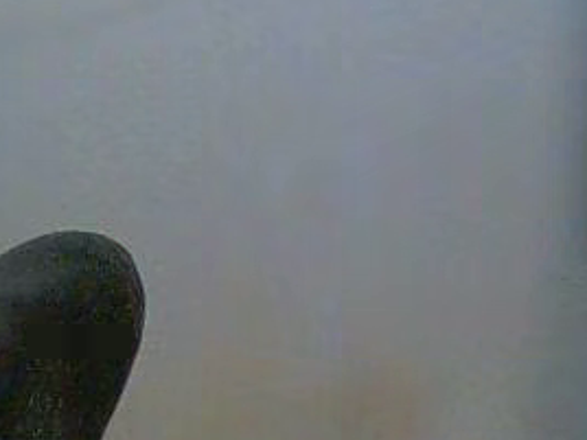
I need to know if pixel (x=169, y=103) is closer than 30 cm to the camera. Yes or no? No
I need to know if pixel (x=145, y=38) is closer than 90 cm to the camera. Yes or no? Yes
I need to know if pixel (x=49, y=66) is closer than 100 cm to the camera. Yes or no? Yes
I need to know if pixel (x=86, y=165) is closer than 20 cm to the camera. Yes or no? No
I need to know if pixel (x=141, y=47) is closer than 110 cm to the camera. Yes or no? Yes
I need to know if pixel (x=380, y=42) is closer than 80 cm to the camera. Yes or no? Yes
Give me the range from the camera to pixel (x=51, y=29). 48.8 cm
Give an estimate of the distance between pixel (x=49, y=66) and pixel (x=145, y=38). 5.5 cm
